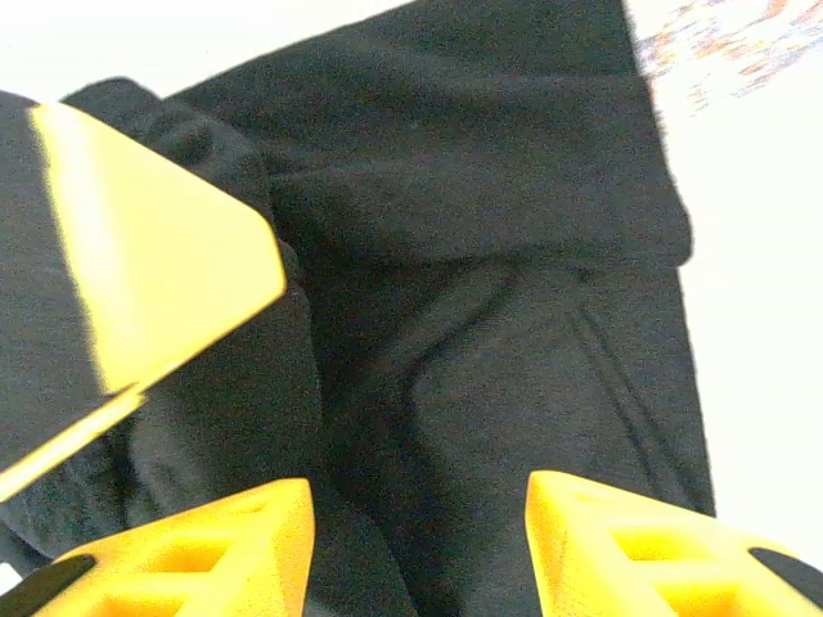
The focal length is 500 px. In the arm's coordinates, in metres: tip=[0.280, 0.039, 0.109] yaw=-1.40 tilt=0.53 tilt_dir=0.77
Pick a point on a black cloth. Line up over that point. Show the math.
Black cloth: pixel (476, 206)
Going straight down, the gripper lands at: (495, 405)
Offset right in the picture ~ -0.005 m
Offset up in the picture ~ 0.070 m
Picture right, in the arm's axes = (cos(yaw), sin(yaw)) = (cos(-1.40), sin(-1.40)) = (0.170, -0.985)
Picture up, in the arm's axes = (-sin(yaw), cos(yaw)) = (0.985, 0.170)
Move = offset right * picture right + offset up * picture up = -0.005 * (0.170, -0.985) + 0.070 * (0.985, 0.170) = (0.068, 0.017) m
New position = tip + move = (0.280, 0.039) + (0.068, 0.017) = (0.348, 0.056) m
Length of the move = sqrt(0.068**2 + 0.017**2) = 0.070 m
Lined up already (within 0.02 m)? 0.070 >= 0.02, so no
